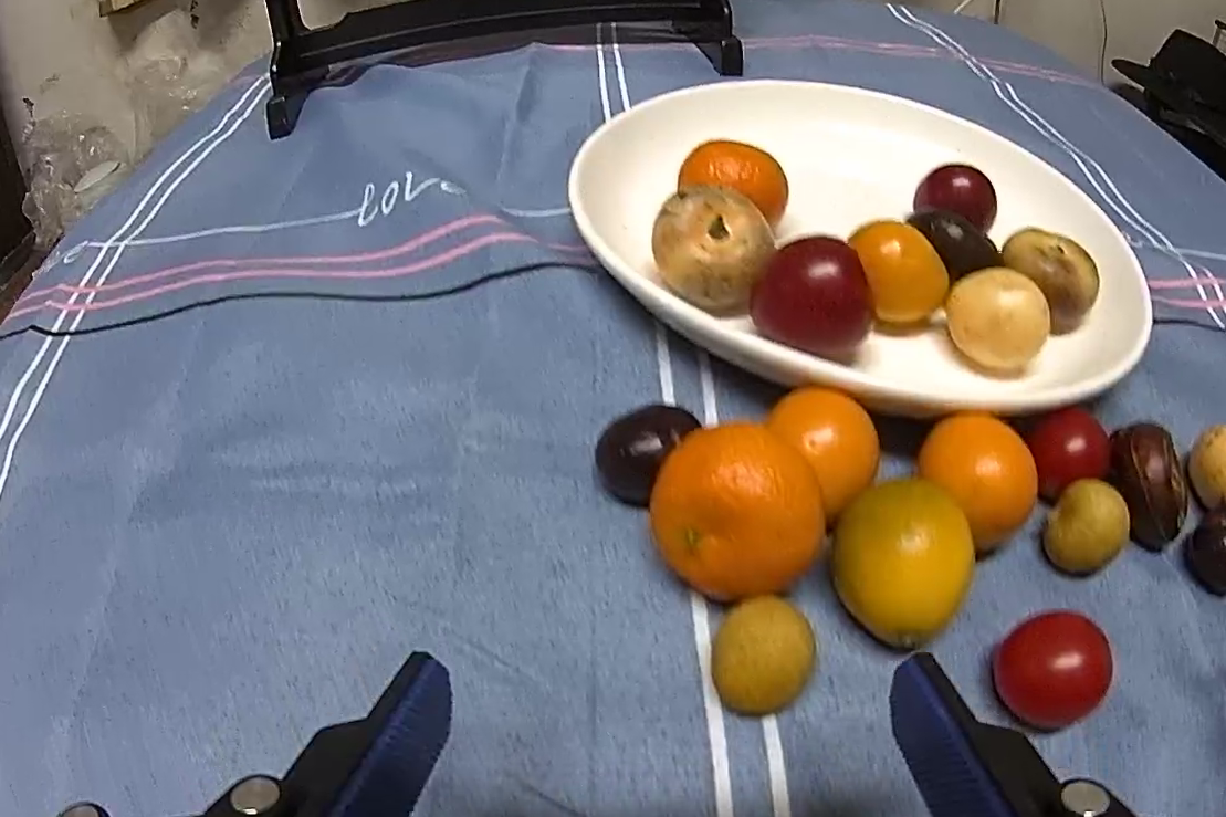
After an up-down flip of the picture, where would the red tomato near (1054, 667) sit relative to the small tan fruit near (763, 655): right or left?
right
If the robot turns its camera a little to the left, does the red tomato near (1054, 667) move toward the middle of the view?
no
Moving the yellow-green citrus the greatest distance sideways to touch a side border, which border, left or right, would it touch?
left
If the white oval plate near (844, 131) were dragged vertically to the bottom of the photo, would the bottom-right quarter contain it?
yes
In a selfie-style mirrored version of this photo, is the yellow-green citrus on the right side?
no
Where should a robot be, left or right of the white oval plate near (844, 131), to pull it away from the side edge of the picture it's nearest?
left
